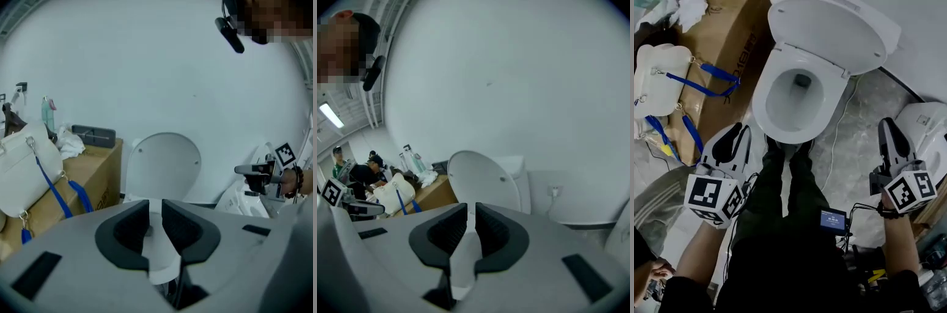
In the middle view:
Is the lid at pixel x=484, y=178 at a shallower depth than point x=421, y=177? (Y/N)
Y.
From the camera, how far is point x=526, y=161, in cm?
Around 44 cm.
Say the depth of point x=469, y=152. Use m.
About 0.33 m from the camera.
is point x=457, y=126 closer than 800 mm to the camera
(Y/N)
Y.
